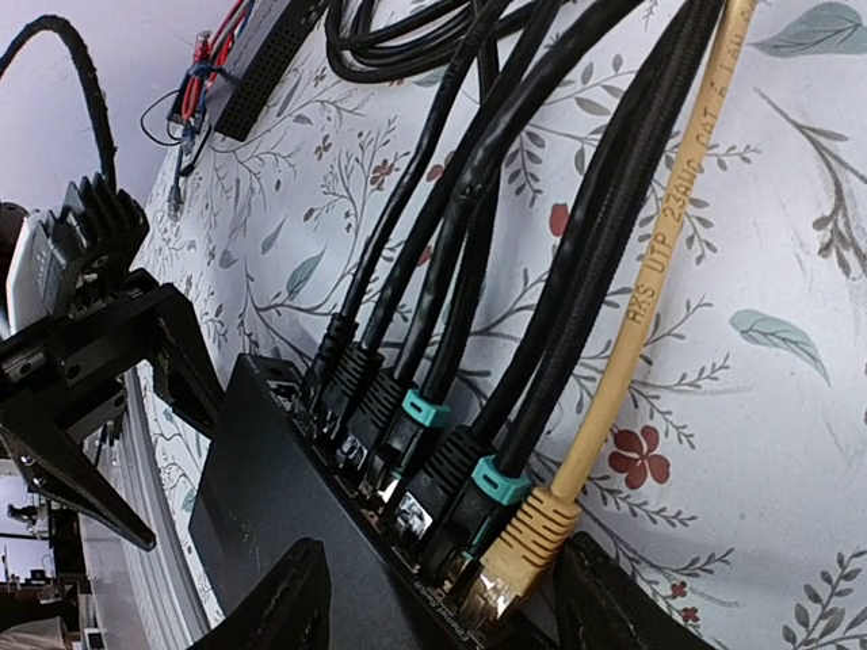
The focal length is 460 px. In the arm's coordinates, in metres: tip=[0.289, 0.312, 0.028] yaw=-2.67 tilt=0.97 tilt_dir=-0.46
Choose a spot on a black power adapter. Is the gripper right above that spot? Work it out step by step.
Black power adapter: at (278, 27)
Going straight down, the gripper lands at: (448, 556)
Error right in the picture ≈ -0.134 m
Error up in the picture ≈ 0.290 m
Picture right, in the arm's axes = (cos(yaw), sin(yaw)) = (cos(-2.67), sin(-2.67)) = (-0.891, -0.454)
Picture up, in the arm's axes = (-sin(yaw), cos(yaw)) = (0.454, -0.891)
Move = error right · picture right + error up · picture up = -0.134 · (-0.891, -0.454) + 0.290 · (0.454, -0.891) = (0.251, -0.198) m
New position = tip + move = (0.289, 0.312) + (0.251, -0.198) = (0.540, 0.114) m
Distance to move = √(0.251² + (-0.198)²) = 0.320 m
Lined up (within 0.02 m)? 0.320 ≥ 0.02, so no
